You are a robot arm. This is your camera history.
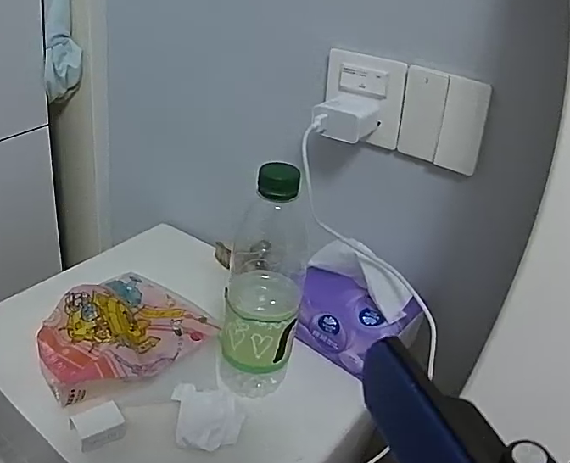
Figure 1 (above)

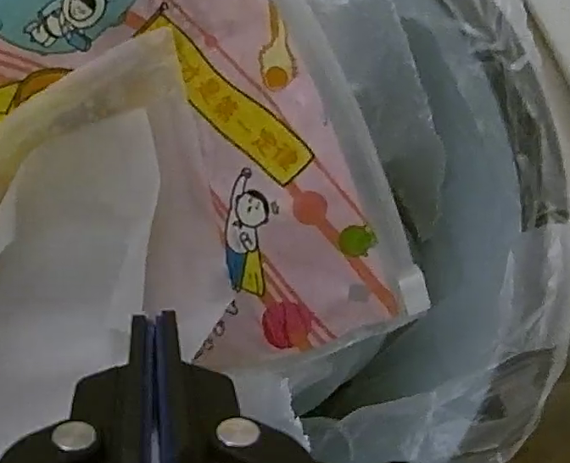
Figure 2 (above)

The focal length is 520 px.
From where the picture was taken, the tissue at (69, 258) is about 4.8 inches away.
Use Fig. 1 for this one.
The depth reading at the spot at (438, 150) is 18.6 inches.
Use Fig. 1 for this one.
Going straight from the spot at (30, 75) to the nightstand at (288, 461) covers 21.3 inches.
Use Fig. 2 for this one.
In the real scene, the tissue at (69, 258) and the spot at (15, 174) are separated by 1.0 inches, point to point.
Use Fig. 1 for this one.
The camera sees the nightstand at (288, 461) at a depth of 16.1 inches.
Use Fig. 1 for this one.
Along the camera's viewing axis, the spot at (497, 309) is 19.5 inches out.
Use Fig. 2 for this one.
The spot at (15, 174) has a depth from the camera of 4.5 inches.
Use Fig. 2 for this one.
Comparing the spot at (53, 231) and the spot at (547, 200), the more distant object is the spot at (547, 200).
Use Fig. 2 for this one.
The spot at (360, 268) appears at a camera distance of 5.4 inches.
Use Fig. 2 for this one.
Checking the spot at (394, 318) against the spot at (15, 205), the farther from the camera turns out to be the spot at (394, 318).
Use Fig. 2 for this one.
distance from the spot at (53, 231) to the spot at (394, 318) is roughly 3.7 inches
